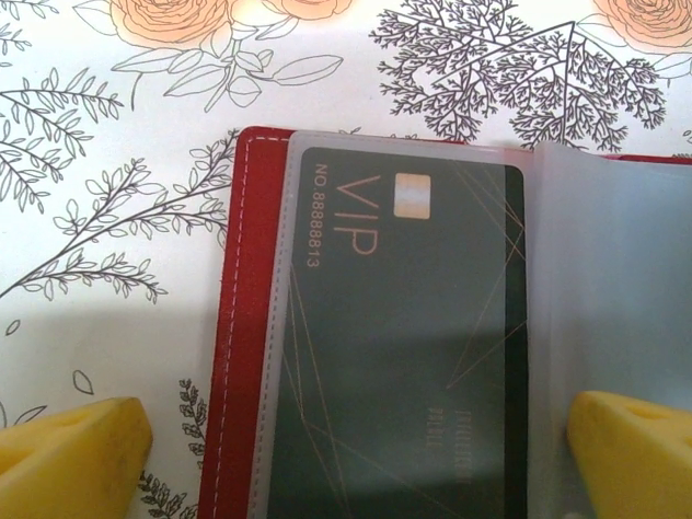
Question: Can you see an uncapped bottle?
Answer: No

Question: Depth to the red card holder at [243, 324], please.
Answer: 94 mm

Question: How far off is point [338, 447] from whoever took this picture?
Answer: 87 mm

